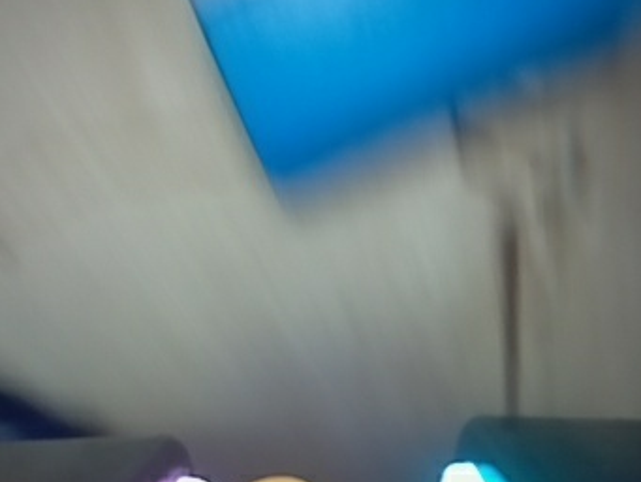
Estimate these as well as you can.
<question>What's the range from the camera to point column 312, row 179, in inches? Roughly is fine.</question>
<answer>Approximately 4 in.</answer>
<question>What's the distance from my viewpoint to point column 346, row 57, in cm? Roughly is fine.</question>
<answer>Approximately 8 cm.</answer>
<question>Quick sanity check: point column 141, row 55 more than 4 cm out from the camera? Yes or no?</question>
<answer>Yes.</answer>
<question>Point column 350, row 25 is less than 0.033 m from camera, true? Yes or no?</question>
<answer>No.</answer>
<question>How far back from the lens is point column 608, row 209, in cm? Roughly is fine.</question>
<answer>Approximately 10 cm.</answer>
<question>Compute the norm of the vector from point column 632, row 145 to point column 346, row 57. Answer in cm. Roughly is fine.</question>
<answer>Approximately 5 cm.</answer>
